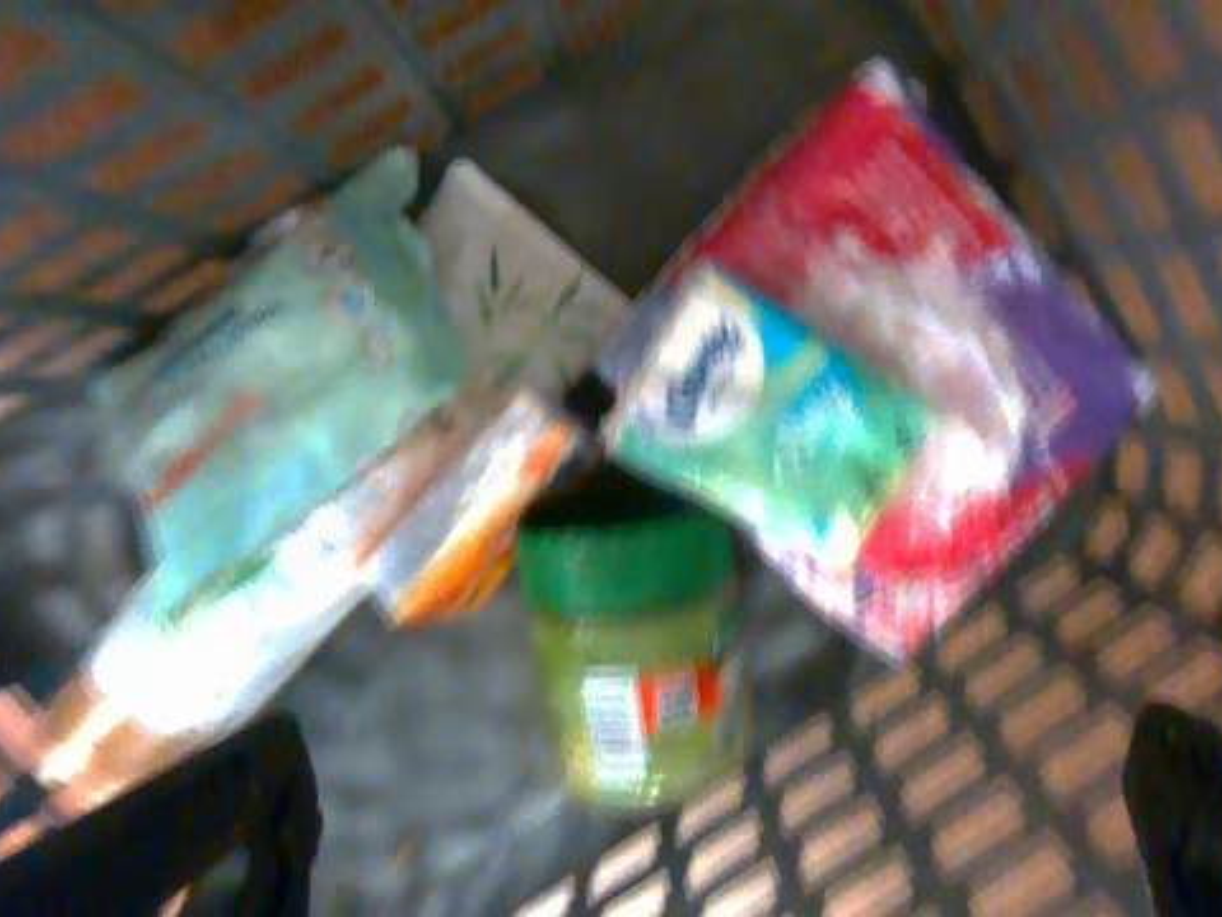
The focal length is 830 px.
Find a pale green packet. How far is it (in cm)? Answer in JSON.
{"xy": [296, 373], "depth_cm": 21.6}
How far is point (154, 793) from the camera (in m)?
0.07
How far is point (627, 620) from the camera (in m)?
0.24
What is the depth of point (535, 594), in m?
0.24
